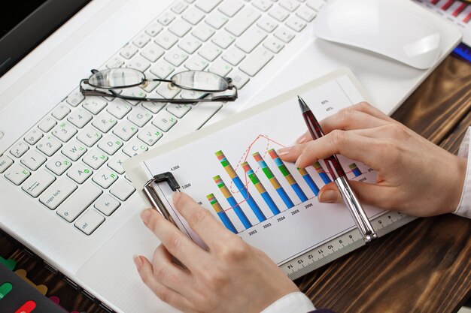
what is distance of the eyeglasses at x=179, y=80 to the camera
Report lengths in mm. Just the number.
763
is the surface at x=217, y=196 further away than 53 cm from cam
yes
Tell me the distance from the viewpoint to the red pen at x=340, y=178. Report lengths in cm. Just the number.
68.1
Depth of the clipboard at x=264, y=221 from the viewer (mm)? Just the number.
687
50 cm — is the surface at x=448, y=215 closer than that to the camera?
no
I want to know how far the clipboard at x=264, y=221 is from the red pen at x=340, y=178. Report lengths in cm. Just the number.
7.5
